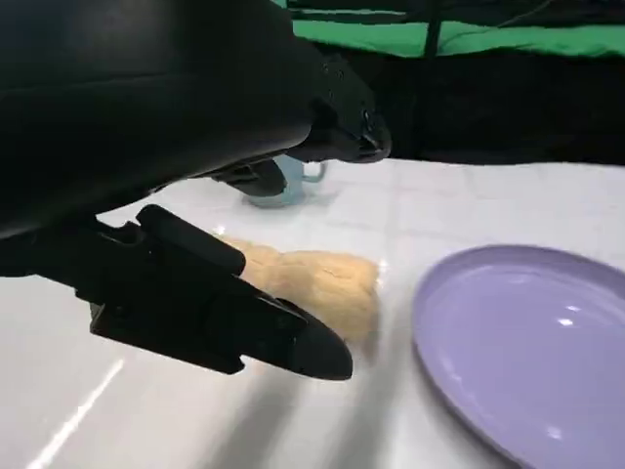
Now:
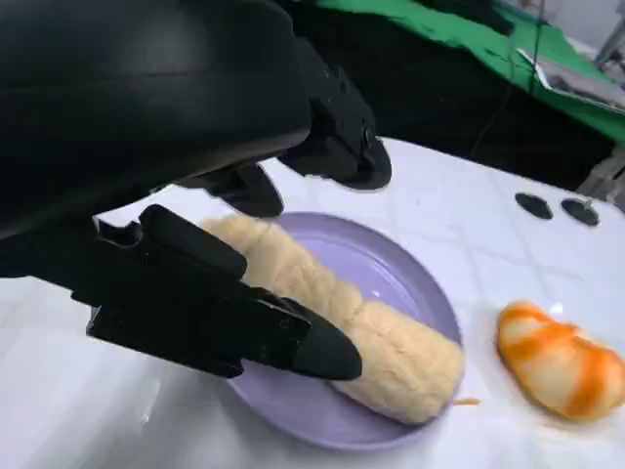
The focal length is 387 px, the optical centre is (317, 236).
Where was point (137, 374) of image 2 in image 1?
[352, 417]
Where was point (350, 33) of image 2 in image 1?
[475, 72]
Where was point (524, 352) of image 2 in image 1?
out of view
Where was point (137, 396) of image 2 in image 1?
[357, 439]
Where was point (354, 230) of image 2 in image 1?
[541, 257]
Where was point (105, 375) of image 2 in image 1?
[324, 418]
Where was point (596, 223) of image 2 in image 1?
out of view
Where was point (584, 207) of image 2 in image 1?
out of view
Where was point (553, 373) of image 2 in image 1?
out of view
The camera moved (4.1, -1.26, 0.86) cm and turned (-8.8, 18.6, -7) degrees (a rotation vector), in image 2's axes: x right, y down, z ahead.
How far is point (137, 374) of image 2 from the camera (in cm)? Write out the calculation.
Same point in image 1: (352, 417)
Lens distortion: small
Without the rotation = (352, 417) rotated by (8.8, -18.6, 7) degrees = (208, 348)
Parallax in x = 208 − 137 = 71 px
Pixels from centre = 208 − 317 = -109 px
Depth = (focal length × move right − pixels from centre × move ahead) ÷ parallax = (387 × 4.1 − (-109) × 0.86) ÷ 71 = (1586.7 − (-93.74)) ÷ 71 = 1680.44 ÷ 71 = 23.7 cm
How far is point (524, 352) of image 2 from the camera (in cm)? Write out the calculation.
Same point in image 1: out of view, so can't triangulate
Depth ≈ 29.6 cm
